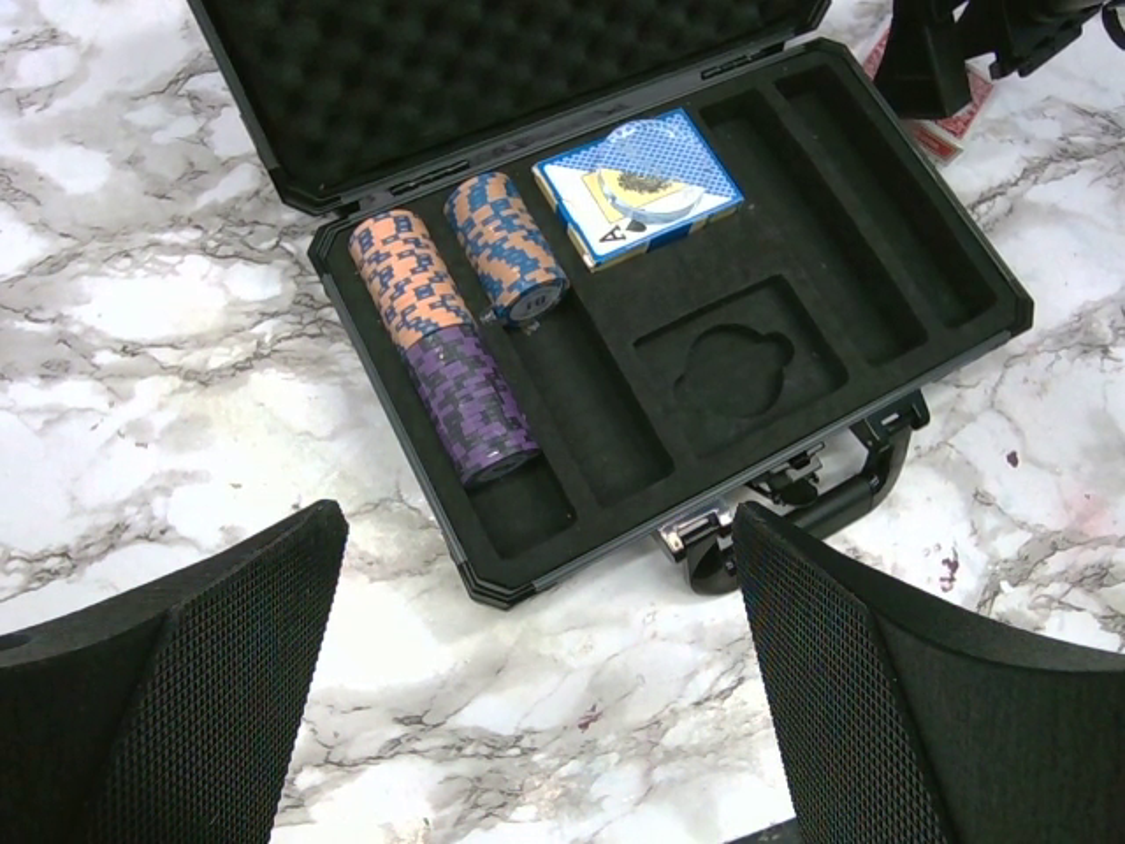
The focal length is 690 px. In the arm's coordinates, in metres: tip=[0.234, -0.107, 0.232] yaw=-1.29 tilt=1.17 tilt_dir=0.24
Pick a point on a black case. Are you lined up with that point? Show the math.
Black case: pixel (693, 373)
Going straight down, the gripper lands at: (515, 579)
Gap right in the image ≈ 0.089 m
Gap up in the image ≈ 0.107 m
Image right, in the arm's axes = (cos(yaw), sin(yaw)) = (cos(-1.29), sin(-1.29)) = (0.277, -0.961)
Image up, in the arm's axes = (-sin(yaw), cos(yaw)) = (0.961, 0.277)
Move = gap right * image right + gap up * image up = 0.089 * (0.277, -0.961) + 0.107 * (0.961, 0.277) = (0.127, -0.056) m
New position = tip + move = (0.234, -0.107) + (0.127, -0.056) = (0.361, -0.163) m
Distance to move = sqrt(0.127^2 + (-0.056)^2) = 0.139 m
Lined up (within 0.02 m)? 0.139 >= 0.02, so no
